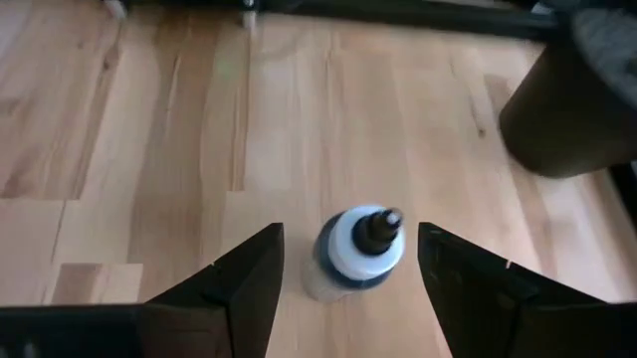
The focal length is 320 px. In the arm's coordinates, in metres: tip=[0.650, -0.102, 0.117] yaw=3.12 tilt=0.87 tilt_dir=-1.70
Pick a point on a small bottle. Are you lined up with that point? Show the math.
Small bottle: pixel (359, 245)
Going straight down, the gripper lands at: (352, 240)
Offset right in the picture ≈ 0.003 m
Offset up in the picture ≈ -0.002 m
Picture right, in the arm's axes = (cos(yaw), sin(yaw)) = (cos(3.12), sin(3.12)) = (-1.000, 0.022)
Picture up, in the arm's axes = (-sin(yaw), cos(yaw)) = (-0.022, -1.000)
Move = offset right × picture right + offset up × picture up = 0.003 × (-1.000, 0.022) + (-0.002) × (-0.022, -1.000) = (-0.003, 0.002) m
Target = tip + move = (0.650, -0.102) + (-0.003, 0.002) = (0.647, -0.100) m
Distance to move = √((-0.003)² + 0.002²) = 0.004 m
Lined up (within 0.02 m)? 0.004 < 0.02, so yes
